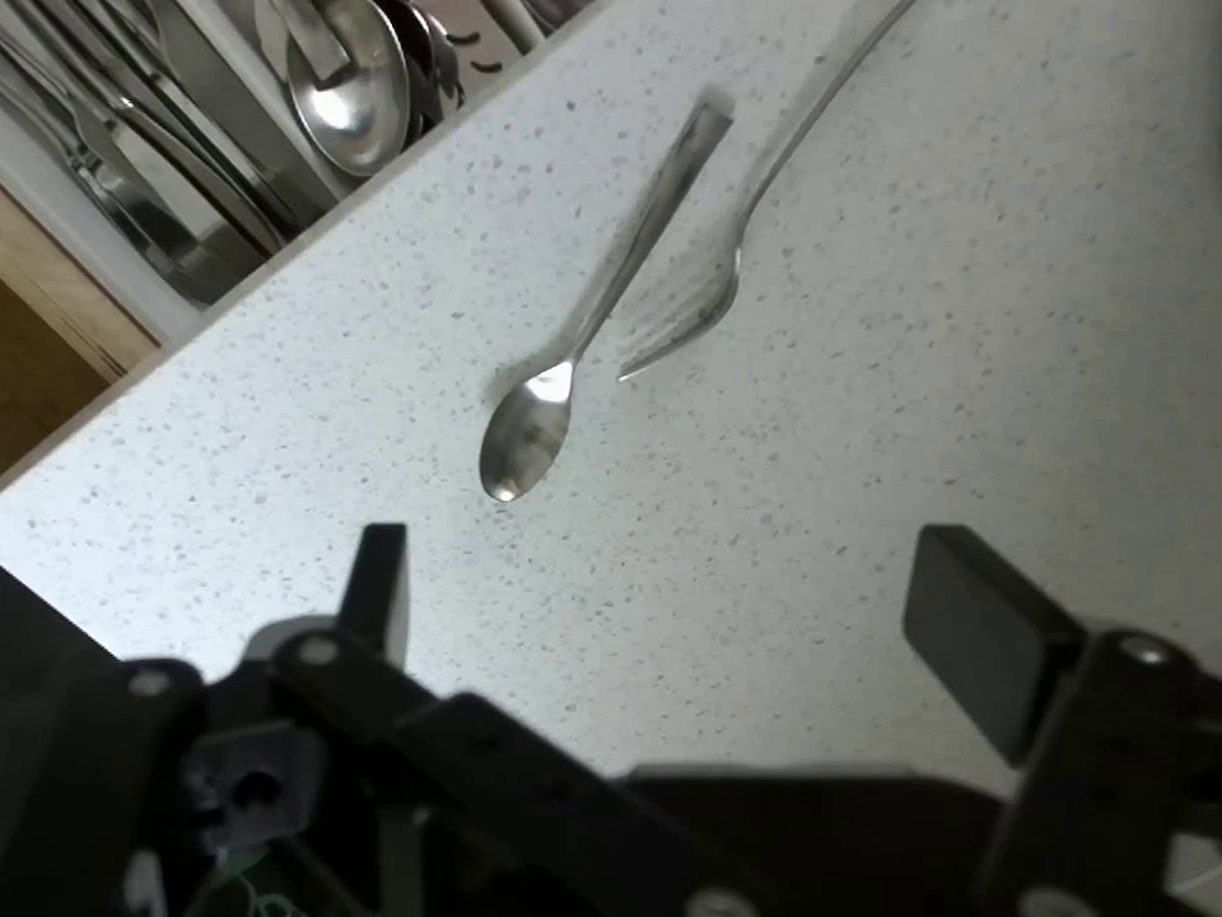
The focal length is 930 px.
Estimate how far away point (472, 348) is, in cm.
38.2
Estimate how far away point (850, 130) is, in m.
0.352
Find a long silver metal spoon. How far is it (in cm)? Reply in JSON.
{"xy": [528, 424], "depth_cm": 39.1}
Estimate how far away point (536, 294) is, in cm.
37.3
